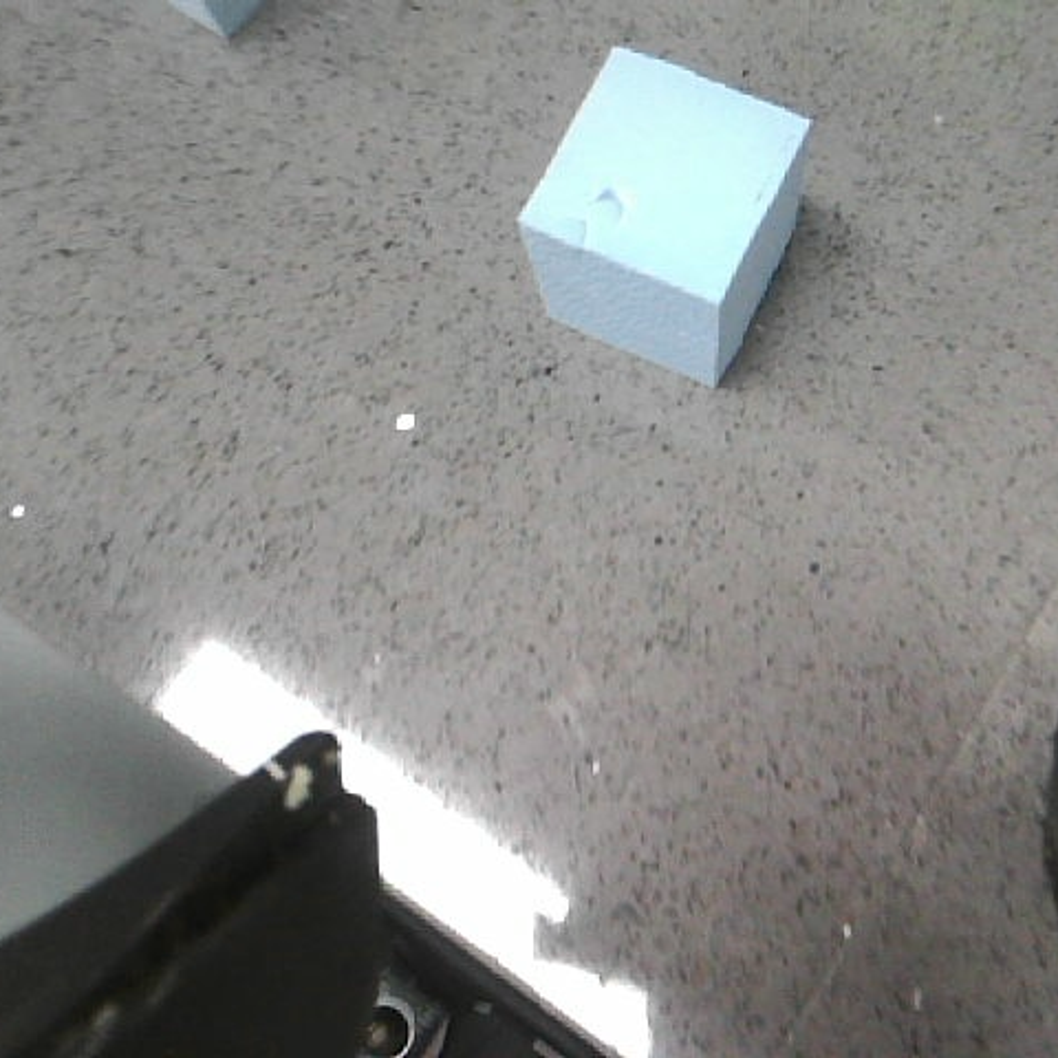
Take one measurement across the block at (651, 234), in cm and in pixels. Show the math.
True span ≈ 8.1 cm
Edge pixels: (604, 341), (718, 85)
Span in the image = √((718 - 604)² + (341 - 85)²) = 280 px
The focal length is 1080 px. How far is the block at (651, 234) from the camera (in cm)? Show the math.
Depth = focal length · true span / span in the image = 1080 · 8.1 / 280 = 31.2 cm
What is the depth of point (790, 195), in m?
0.312
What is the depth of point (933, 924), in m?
0.295
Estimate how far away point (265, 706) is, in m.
0.312
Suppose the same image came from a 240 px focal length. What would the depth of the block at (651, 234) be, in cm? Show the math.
Depth = focal length · true span / span in the image = 240 · 8.1 / 280 = 6.9 cm
